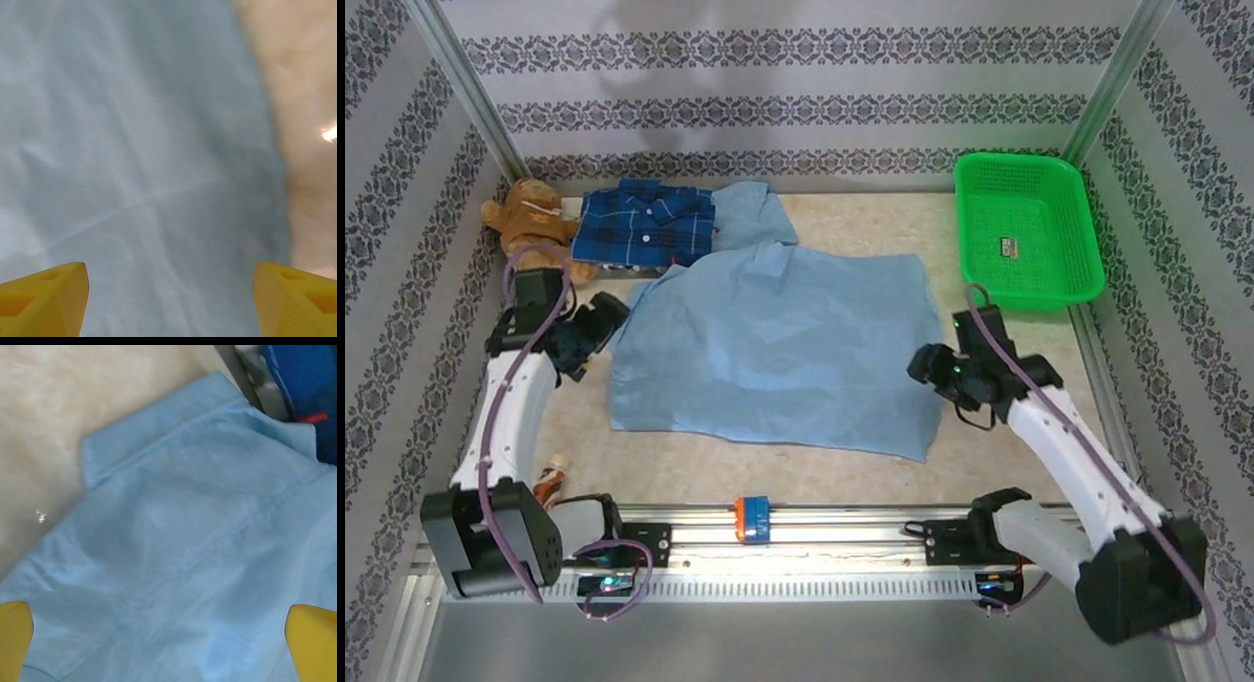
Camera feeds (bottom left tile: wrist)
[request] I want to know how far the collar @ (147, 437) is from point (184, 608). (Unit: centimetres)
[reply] 15.0 centimetres
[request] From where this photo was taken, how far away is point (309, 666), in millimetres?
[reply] 83 millimetres
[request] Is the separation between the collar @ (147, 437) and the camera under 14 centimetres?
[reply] No
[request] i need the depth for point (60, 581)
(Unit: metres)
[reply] 0.191 metres
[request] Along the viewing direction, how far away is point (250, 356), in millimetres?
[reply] 264 millimetres
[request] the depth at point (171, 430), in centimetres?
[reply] 23.8 centimetres
